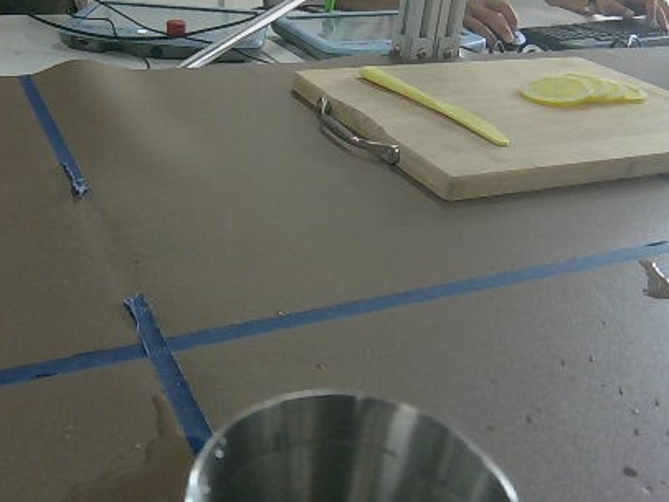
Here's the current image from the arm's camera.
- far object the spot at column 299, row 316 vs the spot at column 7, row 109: the spot at column 7, row 109
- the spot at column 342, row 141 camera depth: 0.562 metres
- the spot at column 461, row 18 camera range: 0.772 metres
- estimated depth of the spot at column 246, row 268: 0.393 metres
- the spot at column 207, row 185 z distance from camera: 0.476 metres
